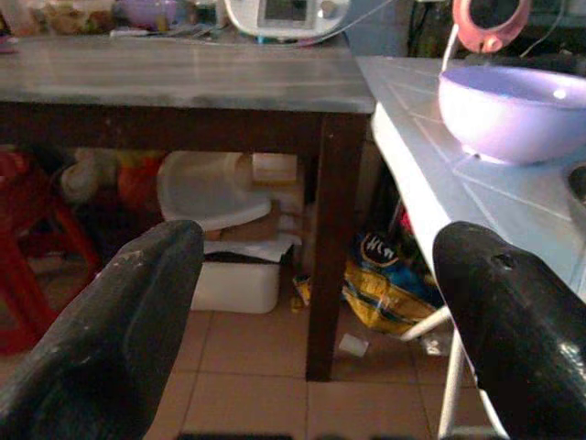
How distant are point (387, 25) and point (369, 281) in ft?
2.121

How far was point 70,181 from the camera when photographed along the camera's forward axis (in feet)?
3.433

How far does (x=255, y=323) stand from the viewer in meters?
1.025

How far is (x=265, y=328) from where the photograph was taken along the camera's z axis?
1.012 metres

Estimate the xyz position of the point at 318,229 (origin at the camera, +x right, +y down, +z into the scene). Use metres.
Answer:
(0.034, 0.017, 0.613)

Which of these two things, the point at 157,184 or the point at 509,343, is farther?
the point at 157,184

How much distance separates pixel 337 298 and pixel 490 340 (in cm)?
66.3

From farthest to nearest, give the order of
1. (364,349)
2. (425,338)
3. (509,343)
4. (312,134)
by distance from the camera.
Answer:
1. (364,349)
2. (425,338)
3. (312,134)
4. (509,343)

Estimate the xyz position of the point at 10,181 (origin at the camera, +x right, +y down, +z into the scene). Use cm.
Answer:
(-61.9, -8.0, 79.3)

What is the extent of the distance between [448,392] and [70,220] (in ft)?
3.082

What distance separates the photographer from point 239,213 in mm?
952

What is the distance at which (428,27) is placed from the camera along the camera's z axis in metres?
0.912

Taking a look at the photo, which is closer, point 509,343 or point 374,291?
point 509,343

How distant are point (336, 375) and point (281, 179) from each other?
1.749 ft

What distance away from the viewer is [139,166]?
1088mm

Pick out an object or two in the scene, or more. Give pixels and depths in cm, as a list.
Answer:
- bowl [513,104]: 27.7 cm

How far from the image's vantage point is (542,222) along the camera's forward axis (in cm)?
25.5

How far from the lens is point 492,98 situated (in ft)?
0.929
